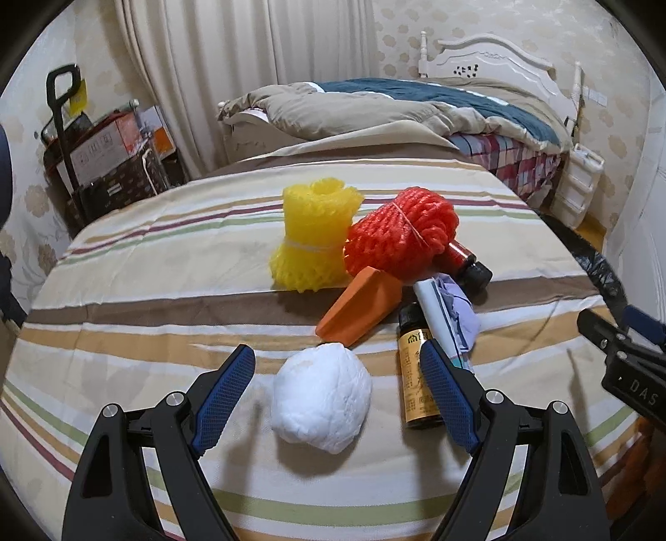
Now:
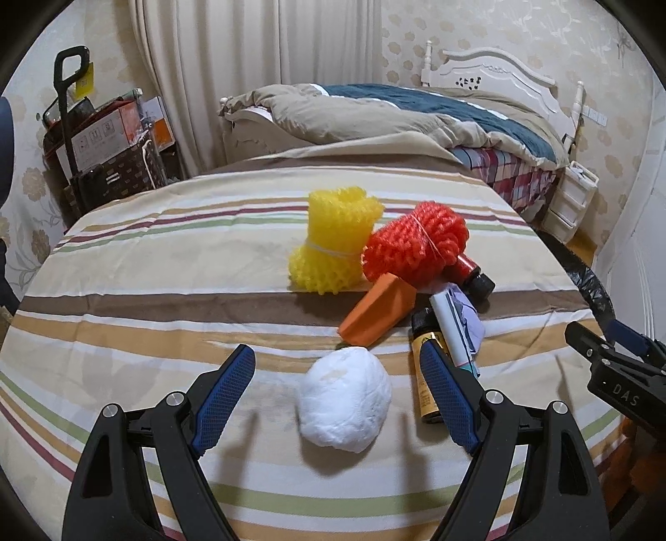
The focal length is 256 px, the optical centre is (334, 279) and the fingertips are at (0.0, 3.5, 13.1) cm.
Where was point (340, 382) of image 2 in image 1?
[313, 380]
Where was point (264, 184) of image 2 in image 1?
[255, 184]
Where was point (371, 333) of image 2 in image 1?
[352, 330]
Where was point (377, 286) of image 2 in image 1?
[356, 281]
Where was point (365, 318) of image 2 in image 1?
[344, 316]
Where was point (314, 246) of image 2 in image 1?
[291, 242]
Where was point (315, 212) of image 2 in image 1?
[288, 208]
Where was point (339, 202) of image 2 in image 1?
[312, 195]
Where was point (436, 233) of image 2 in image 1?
[420, 220]
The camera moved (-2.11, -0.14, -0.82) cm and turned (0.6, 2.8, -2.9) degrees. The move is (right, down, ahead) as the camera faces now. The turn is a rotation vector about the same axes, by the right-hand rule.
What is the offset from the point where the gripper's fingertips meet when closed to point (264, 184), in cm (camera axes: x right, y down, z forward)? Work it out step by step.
Same point in image 1: (255, 184)
Lens distortion: too large to triangulate
Depth by eye ≈ 31.2 cm
Right of the camera ≈ -9.2 cm
Down from the camera ≈ -12.5 cm
From the fingertips = (right, down, depth) - fingertips = (-9.2, -12.5, 31.2) - (0.0, 3.5, 13.1) = (-9.2, -16.0, 18.1) cm
Between the fingers? no
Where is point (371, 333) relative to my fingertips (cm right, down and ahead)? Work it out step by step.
Same point in image 1: (352, 330)
Lens distortion: small
Corrected for the turn = (352, 330) rotated by (-0.6, -2.8, 2.9) degrees = (337, 333)
Shift in x = 337 - 371 = -34 px
Pixels from centre = 337 - 334 = 3 px
Depth = (focal length × move right - pixels from centre × move ahead) / shift = (256 × (-2.11) - 3 × (-0.82)) / (-34) = (-540.16 - (-2.46)) / (-34) = -537.7 / (-34) = 15.8 cm
Right of the camera = (x - centre x) × depth / focal length = (371 - 334) × 15.8 / 256 = 2.3 cm
Down from the camera = (y - centre y) × depth / focal length = (333 - 279) × 15.8 / 256 = 3.3 cm
From the fingertips = (right, down, depth) - fingertips = (2.3, 3.3, 15.8) - (0.0, 3.5, 13.1) = (2.3, -0.2, 2.7) cm
Between the fingers? no
